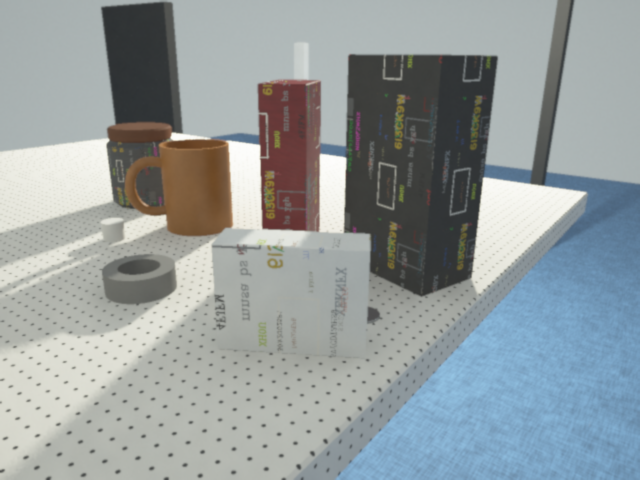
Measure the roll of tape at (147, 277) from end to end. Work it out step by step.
True size ≈ 5.2 cm
Endpoints: (103, 283), (175, 274)
Size in pixels = √((175 - 103)² + (283 - 274)²) = 73 px
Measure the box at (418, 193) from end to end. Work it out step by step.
True size ≈ 17.6 cm
Endpoints: (416, 294), (422, 55)
Size in pixels = √((422 - 416)² + (294 - 55)²) = 239 px
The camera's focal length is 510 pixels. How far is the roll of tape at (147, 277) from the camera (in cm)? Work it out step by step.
Distance = focal length × true size / size in pixels = 510 × 5.2 / 73 = 36.3 cm
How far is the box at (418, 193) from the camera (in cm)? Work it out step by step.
Distance = focal length × true size / size in pixels = 510 × 17.6 / 239 = 37.6 cm
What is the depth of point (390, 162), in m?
0.395
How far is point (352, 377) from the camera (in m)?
0.297
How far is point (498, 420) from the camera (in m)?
1.417
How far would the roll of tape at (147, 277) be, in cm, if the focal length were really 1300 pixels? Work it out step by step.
Distance = focal length × true size / size in pixels = 1300 × 5.2 / 73 = 92.6 cm
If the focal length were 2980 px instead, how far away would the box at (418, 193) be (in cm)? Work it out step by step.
Distance = focal length × true size / size in pixels = 2980 × 17.6 / 239 = 219.4 cm
